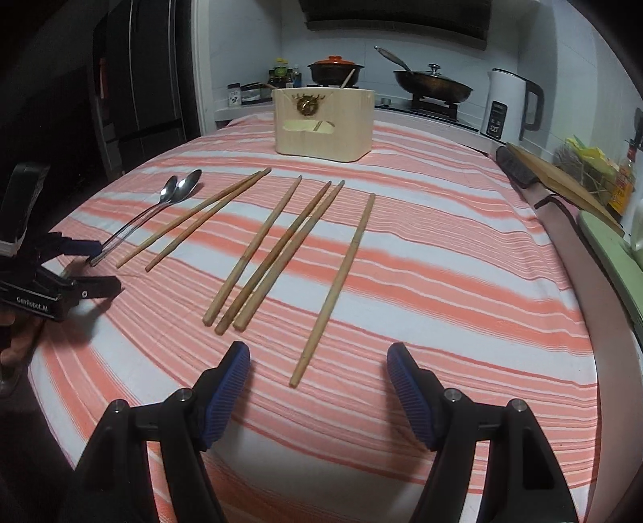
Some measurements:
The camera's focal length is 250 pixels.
| measured depth of the pan located at (432,87) | 599 mm |
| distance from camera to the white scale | not in view |
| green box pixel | not in this picture |
| range to the spot at pixel (271,124) | 644 mm |
| pixel of the red-lidded pot | (336,68) |
| the spot at pixel (359,465) distance from lens | 90 mm |
